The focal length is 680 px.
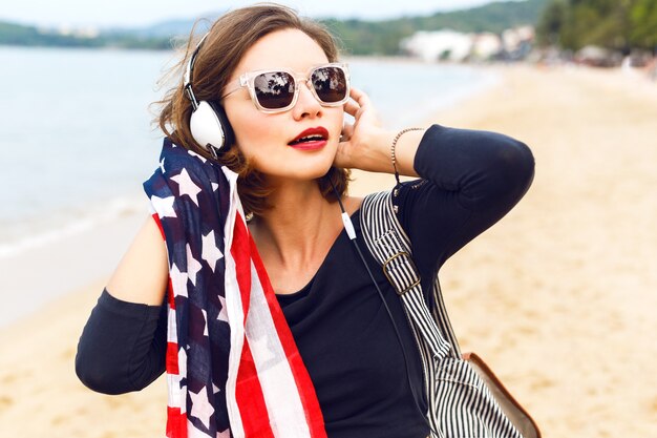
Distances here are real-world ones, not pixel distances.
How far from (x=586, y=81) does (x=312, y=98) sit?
46388 mm

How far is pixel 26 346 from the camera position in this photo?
5441 millimetres

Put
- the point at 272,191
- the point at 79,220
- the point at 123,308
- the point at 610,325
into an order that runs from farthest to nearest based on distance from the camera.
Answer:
1. the point at 79,220
2. the point at 610,325
3. the point at 272,191
4. the point at 123,308

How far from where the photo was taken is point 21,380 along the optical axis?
475 cm

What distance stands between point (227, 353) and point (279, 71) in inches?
24.1

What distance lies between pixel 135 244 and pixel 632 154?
40.8 ft

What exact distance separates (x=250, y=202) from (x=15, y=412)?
3450 millimetres

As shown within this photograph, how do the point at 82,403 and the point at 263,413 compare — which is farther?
the point at 82,403

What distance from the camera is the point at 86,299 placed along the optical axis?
6.46 m

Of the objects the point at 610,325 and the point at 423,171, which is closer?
the point at 423,171

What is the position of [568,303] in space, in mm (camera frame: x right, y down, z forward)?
(1932, 677, 5449)

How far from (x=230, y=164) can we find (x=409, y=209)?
1.37 ft

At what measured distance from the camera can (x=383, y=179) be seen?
37.2 ft

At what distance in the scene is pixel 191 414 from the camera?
1.40 metres

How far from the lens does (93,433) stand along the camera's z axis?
12.9 ft

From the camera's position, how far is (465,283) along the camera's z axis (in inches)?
237

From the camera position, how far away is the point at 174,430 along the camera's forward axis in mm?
1389

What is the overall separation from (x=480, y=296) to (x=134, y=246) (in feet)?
15.4

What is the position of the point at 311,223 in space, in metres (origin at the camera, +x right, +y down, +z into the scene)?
(-0.04, 0.01, 1.68)

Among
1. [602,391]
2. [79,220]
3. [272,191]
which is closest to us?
[272,191]

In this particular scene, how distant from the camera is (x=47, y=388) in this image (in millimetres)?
4586

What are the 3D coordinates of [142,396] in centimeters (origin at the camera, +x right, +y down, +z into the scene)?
(-119, 113, 430)

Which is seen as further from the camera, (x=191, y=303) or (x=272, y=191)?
(x=272, y=191)
